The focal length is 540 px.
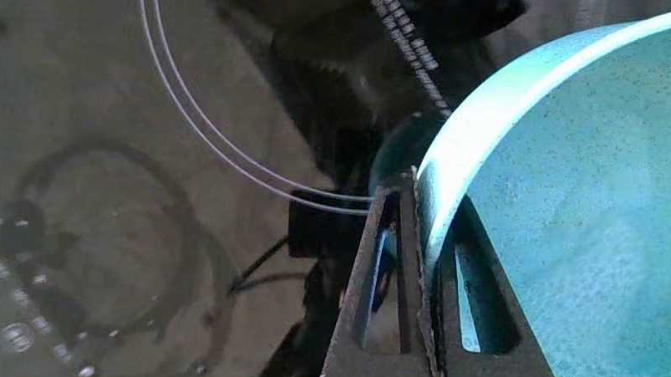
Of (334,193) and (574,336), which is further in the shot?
(334,193)

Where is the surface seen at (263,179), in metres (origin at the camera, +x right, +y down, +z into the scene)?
(-0.031, -0.004, 0.241)

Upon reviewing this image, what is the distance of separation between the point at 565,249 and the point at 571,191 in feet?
0.061

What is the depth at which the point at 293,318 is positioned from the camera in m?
0.245

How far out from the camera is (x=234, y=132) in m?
0.242

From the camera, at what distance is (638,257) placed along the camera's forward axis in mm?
164

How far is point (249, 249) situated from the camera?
24.3 centimetres

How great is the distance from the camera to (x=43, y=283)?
24.5cm

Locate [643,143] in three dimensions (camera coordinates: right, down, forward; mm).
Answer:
(91, -13, 156)

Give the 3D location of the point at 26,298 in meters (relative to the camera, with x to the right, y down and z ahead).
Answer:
(-0.138, 0.049, 0.246)

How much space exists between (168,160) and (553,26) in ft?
0.580

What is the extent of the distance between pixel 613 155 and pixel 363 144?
10.7cm

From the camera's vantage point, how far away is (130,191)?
9.51 inches

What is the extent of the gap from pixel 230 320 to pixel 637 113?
18.2cm

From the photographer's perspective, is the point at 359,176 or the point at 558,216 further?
the point at 359,176

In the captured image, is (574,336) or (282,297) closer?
(574,336)

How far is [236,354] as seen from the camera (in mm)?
247

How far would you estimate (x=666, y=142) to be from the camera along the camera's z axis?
0.155 m

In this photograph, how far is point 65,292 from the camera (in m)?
0.243

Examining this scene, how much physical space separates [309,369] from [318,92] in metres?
0.125

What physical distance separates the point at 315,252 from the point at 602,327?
4.84 inches
